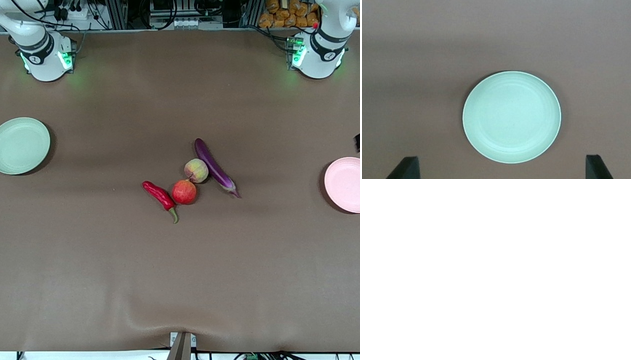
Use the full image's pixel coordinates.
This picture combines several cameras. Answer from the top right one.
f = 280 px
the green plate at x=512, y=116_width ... 227mm
